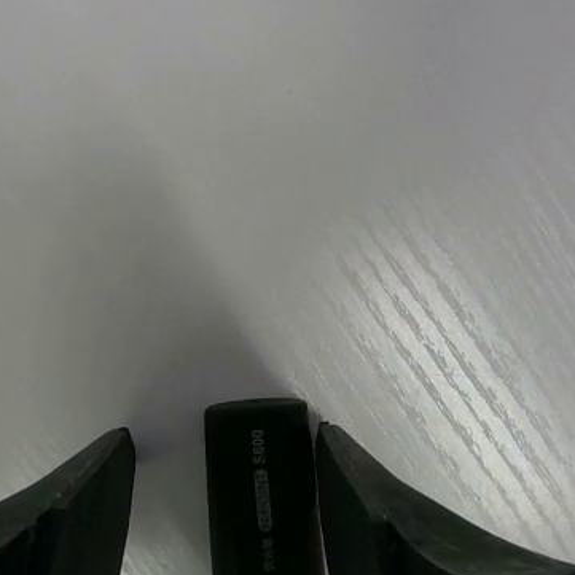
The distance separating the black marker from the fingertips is 1.5 cm.
